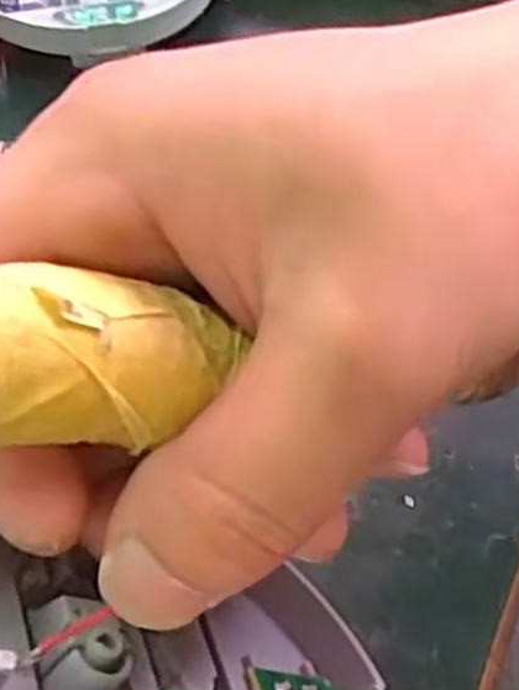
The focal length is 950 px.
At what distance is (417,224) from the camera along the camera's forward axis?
138 mm

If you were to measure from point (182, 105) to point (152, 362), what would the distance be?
1.47 inches

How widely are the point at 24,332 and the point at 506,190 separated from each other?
0.074 m

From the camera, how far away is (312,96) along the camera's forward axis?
0.461 feet

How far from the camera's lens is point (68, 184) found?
0.467ft

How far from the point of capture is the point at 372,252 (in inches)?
5.40

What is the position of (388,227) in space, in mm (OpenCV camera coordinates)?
(19, -17, 138)

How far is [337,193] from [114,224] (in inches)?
1.31

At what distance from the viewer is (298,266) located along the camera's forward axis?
14.0 centimetres

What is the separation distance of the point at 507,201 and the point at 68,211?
66mm

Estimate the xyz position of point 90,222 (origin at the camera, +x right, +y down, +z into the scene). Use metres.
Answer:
(-0.024, -0.018, 0.143)

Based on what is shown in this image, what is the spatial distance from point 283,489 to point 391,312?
0.098 ft

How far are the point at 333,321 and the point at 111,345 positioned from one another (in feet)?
0.103

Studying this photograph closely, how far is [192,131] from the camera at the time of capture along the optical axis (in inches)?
5.46

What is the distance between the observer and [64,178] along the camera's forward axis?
5.61 inches

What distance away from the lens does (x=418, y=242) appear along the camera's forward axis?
13.8 cm

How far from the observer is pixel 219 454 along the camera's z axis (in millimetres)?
140

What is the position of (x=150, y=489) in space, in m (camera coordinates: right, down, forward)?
(-0.016, 0.022, 0.144)
